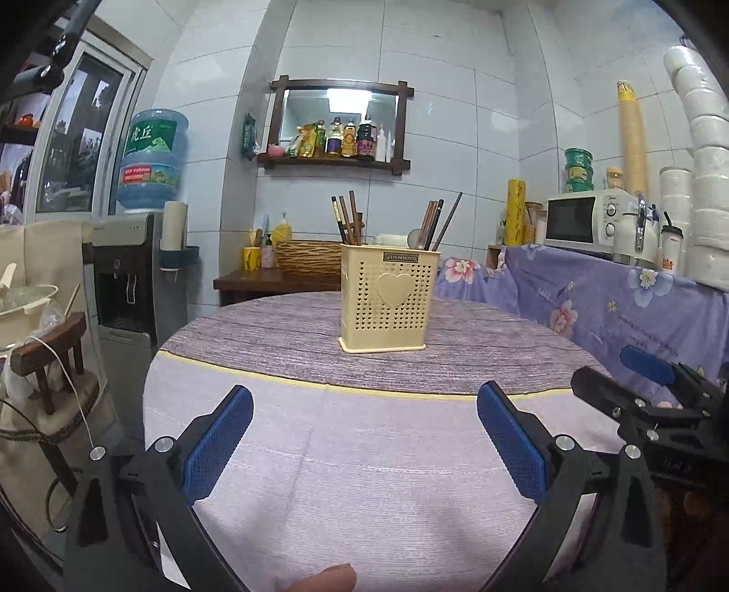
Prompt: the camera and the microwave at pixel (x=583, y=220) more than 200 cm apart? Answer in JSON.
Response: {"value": false}

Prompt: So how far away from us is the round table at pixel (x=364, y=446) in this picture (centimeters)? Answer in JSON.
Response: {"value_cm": 21.4}

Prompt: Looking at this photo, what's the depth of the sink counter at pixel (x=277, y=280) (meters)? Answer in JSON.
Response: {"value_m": 0.985}

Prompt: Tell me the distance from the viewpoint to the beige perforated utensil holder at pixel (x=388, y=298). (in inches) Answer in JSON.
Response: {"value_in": 15.6}

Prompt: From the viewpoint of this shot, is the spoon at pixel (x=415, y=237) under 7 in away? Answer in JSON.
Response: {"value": false}

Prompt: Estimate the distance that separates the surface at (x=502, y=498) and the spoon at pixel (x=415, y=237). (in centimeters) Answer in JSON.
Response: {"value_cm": 38.5}

